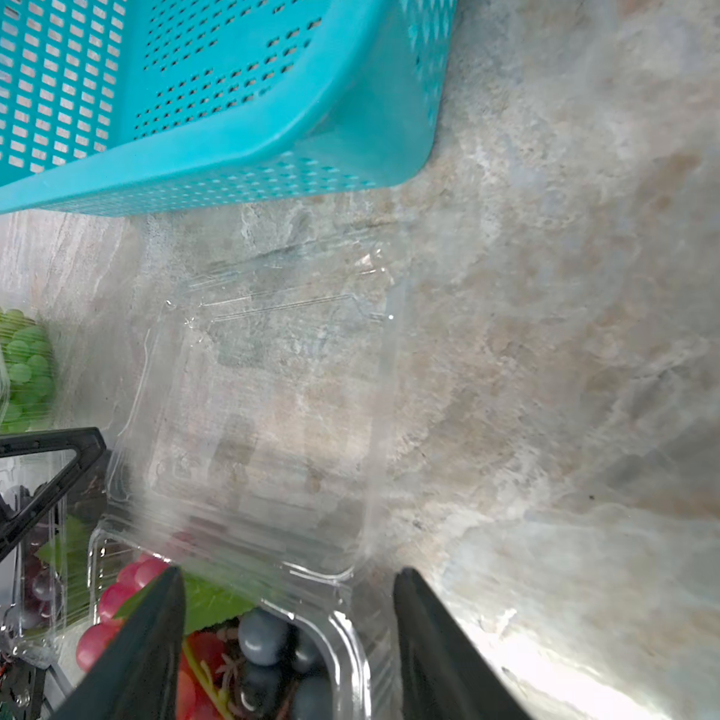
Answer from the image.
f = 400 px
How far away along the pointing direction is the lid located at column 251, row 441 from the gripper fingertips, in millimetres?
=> 136 millimetres
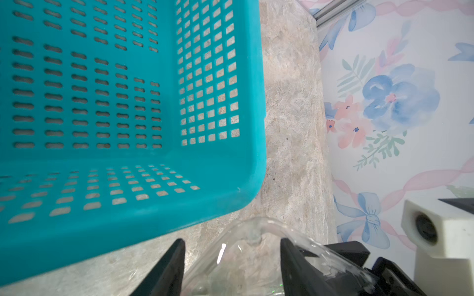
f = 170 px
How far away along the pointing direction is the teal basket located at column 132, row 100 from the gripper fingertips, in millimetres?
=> 105 millimetres
